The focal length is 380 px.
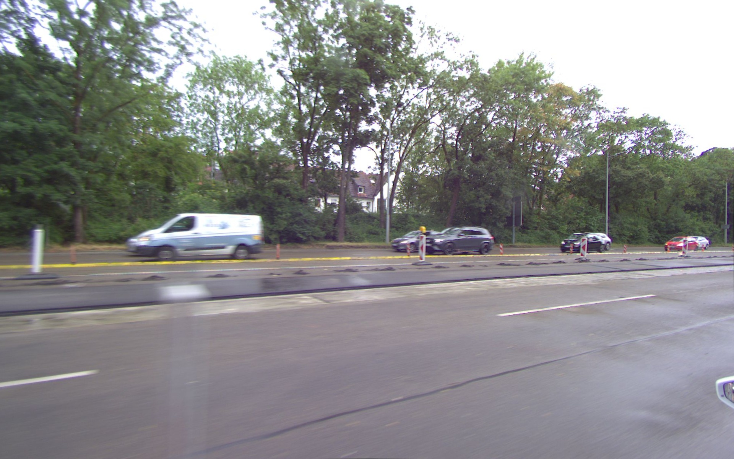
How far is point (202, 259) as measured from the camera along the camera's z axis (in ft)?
49.3

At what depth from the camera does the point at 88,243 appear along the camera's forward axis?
66.1 ft

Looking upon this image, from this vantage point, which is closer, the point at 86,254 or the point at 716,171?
the point at 86,254

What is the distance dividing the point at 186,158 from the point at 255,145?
8550 millimetres

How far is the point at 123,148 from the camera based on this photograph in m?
22.3

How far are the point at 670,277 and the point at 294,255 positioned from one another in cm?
1416

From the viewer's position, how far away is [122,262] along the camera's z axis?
1366 cm

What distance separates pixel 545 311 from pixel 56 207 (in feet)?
86.0

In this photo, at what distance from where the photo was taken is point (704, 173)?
4818 cm

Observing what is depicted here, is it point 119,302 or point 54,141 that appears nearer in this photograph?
point 119,302

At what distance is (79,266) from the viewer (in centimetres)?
1229

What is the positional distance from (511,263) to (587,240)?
846 centimetres

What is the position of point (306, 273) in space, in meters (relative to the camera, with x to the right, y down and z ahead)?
(-1.93, 1.21, 11.47)

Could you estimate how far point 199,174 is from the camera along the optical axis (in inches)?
1004

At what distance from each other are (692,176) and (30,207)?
6728 cm

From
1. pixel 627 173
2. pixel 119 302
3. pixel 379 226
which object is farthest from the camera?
pixel 627 173

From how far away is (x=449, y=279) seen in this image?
11.3 m

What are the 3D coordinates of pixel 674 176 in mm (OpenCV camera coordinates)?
(40832, -7176, 50357)

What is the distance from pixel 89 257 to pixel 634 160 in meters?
52.2

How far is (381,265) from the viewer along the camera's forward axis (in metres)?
14.0

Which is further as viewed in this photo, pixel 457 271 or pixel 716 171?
pixel 716 171

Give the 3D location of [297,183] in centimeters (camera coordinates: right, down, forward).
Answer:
(-501, -323, 2618)

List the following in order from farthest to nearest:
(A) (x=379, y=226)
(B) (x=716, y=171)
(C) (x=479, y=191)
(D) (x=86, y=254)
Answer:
(B) (x=716, y=171), (C) (x=479, y=191), (A) (x=379, y=226), (D) (x=86, y=254)
